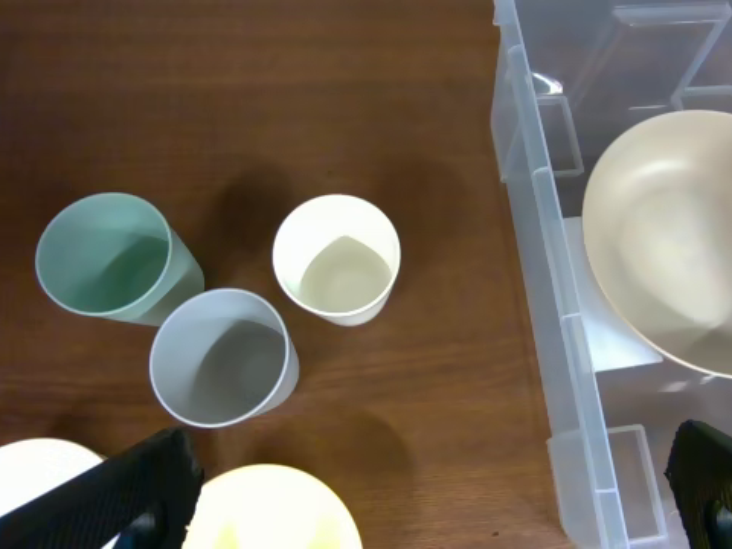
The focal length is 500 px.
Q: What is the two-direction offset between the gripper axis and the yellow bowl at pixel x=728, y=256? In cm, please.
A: The alignment correction needed for the yellow bowl at pixel x=728, y=256 in the tool frame is 22.4 cm right and 8.3 cm down.
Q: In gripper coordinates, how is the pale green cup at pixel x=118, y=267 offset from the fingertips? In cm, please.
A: Measured from the fingertips in the end effector's frame, the pale green cup at pixel x=118, y=267 lies 22.9 cm left, 7.6 cm down and 24.5 cm forward.
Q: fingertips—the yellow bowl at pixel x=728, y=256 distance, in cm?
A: The yellow bowl at pixel x=728, y=256 is located 36.7 cm from the end effector's fingertips.
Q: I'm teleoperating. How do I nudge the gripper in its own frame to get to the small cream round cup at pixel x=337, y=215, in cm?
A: In the end effector's own frame, reaching the small cream round cup at pixel x=337, y=215 takes a move of 6.7 cm left, 3.6 cm down and 24.0 cm forward.
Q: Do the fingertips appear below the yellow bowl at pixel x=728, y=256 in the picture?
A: Yes.
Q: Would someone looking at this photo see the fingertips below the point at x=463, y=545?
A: No.
